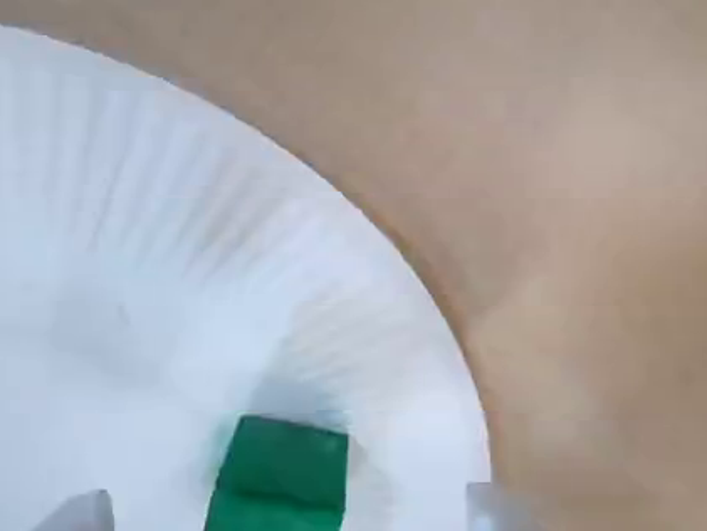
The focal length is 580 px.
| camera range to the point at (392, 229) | 11.7 cm. |
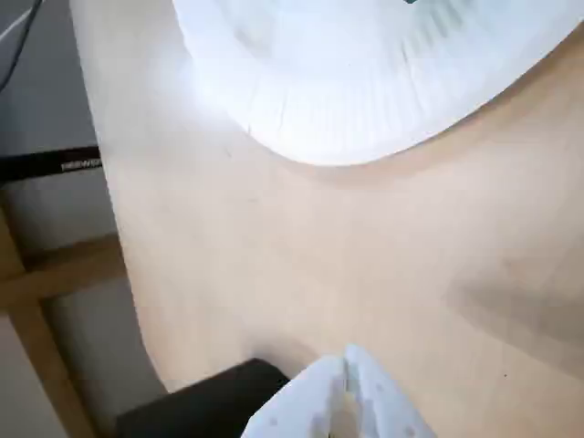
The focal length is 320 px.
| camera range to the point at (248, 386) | 17.9 cm. |
